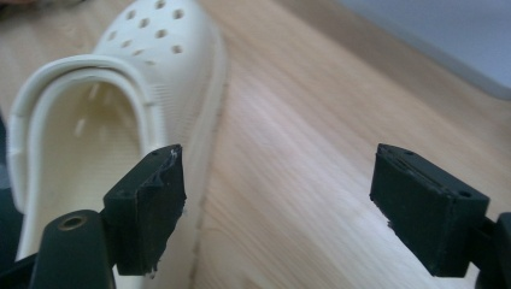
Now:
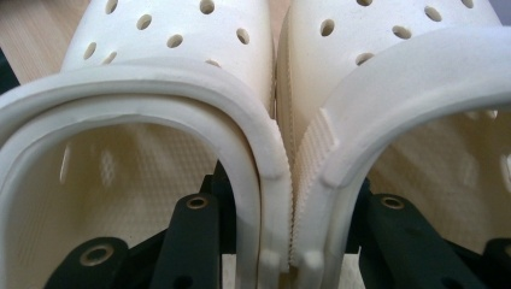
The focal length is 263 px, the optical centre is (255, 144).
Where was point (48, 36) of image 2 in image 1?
[29, 53]
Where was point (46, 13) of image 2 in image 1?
[29, 34]
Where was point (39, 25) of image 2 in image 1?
[21, 44]
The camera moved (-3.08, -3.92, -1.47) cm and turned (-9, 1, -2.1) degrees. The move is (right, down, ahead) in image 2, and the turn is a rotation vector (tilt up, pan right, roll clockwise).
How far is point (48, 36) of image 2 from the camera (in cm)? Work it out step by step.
In image 1: (29, 53)
Lens distortion: small
With the camera's turn undone = (29, 53) rotated by (9, -1, 2.1) degrees = (8, -8)
Disparity in y = -8 - 36 = -44 px
Pixels from centre = -8 - 144 = -152 px
Depth = (focal length × move down - pixels from centre × move ahead) / disparity = (263 × (-3.92) - (-152) × (-1.47)) / (-44) = (-1030.96 - 223.44) / (-44) = -1254.4 / (-44) = 28.5 cm
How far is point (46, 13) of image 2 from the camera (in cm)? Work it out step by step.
In image 1: (29, 34)
Lens distortion: small
With the camera's turn undone = (29, 34) rotated by (9, -1, 2.1) degrees = (6, -30)
Disparity in y = -30 - 13 = -43 px
Pixels from centre = -30 - 144 = -174 px
Depth = (focal length × move down - pixels from centre × move ahead) / disparity = (263 × (-3.92) - (-174) × (-1.47)) / (-43) = (-1030.96 - 255.78) / (-43) = -1286.74 / (-43) = 29.9 cm
